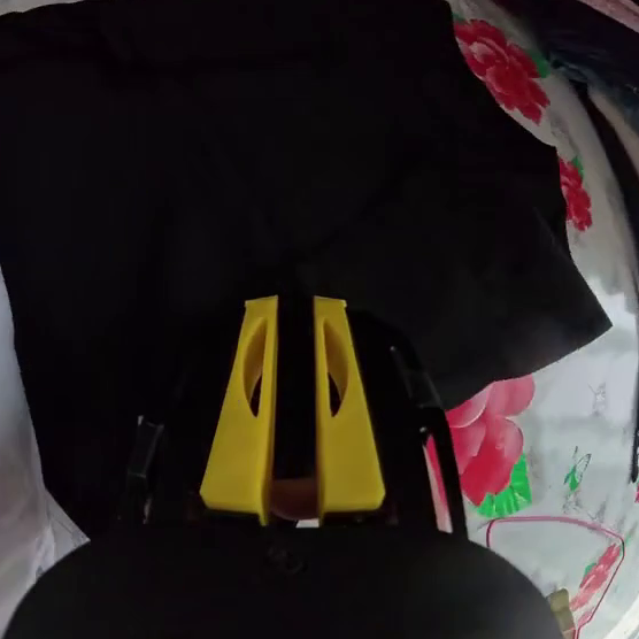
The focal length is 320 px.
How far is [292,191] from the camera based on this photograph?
0.202m

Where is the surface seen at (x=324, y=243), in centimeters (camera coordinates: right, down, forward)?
(0.4, -4.9, 20.6)

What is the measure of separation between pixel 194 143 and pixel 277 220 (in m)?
0.077

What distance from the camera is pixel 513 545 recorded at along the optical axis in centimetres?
25.2

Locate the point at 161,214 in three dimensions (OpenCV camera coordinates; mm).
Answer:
(-97, -66, 180)

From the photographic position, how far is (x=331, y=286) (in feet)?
0.657

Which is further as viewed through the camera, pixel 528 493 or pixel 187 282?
pixel 528 493

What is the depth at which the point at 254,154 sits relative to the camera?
0.197 m

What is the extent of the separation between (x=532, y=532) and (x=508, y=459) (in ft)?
0.385

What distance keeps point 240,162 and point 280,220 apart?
0.048m

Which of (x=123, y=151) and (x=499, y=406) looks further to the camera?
(x=499, y=406)

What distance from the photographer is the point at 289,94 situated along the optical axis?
20.2cm

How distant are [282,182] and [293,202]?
1.6 centimetres

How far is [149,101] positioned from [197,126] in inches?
1.63

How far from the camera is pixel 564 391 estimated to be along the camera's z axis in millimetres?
261

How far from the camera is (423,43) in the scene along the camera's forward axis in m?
0.230

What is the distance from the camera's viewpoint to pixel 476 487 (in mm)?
236

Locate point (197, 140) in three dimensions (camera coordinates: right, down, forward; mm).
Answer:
(-78, -118, 185)

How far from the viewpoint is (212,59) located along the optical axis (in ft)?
0.605

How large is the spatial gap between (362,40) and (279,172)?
0.157 m
